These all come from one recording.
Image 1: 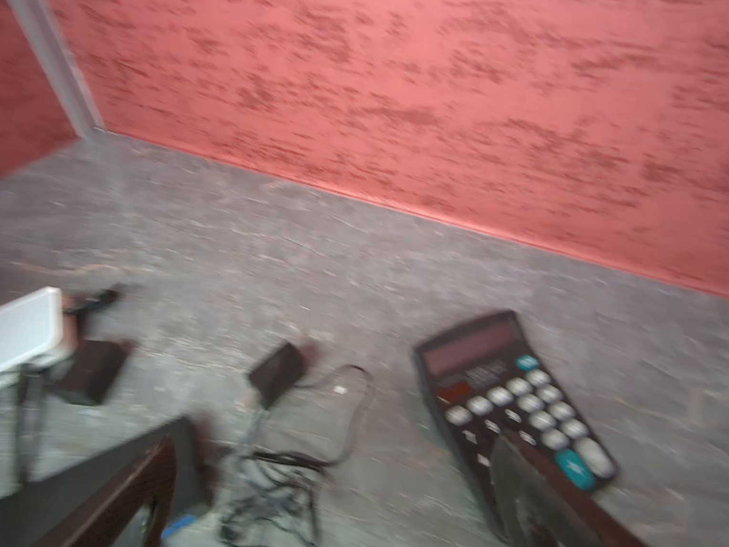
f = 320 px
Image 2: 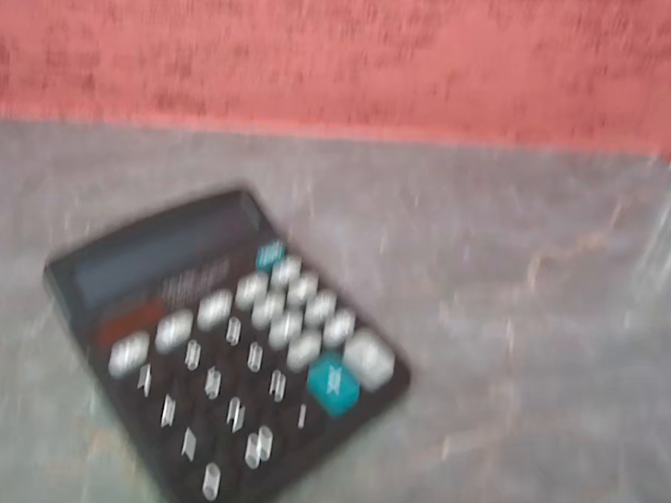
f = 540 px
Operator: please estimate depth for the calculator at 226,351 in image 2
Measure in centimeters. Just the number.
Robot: 24.6
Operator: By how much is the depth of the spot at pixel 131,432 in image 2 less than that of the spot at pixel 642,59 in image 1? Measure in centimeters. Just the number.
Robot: 11.9
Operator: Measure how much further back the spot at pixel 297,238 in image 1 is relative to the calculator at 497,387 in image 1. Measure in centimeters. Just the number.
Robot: 14.3
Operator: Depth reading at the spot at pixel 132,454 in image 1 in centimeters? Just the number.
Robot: 23.0
